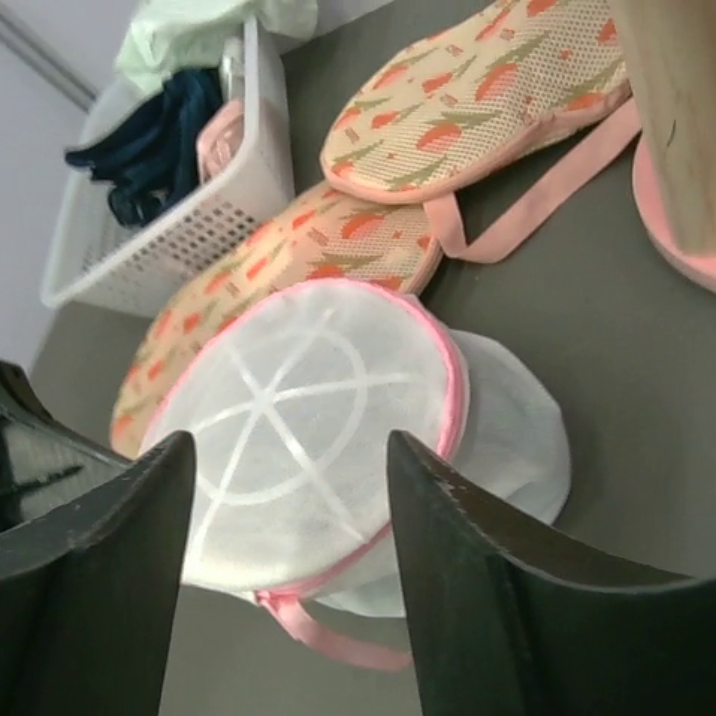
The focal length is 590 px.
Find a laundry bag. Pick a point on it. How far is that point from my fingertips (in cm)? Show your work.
Where the fingertips would meet: pixel (290, 443), depth ~ 14.9 cm
Laundry bag: pixel (290, 402), depth ~ 25.4 cm
Forward = object depth - fingertip depth = 25.4 - 14.9 = 10.5 cm
Right of the fingertips ~ -0.2 cm
Down from the fingertips ~ -0.3 cm
Total distance = sqrt(forward**2 + right**2 + down**2) = sqrt(10.5**2 + (-0.2)**2 + (-0.3)**2) = 10.5 cm
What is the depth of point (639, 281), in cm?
30.7
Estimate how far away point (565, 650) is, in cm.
5.3
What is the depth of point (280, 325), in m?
0.287
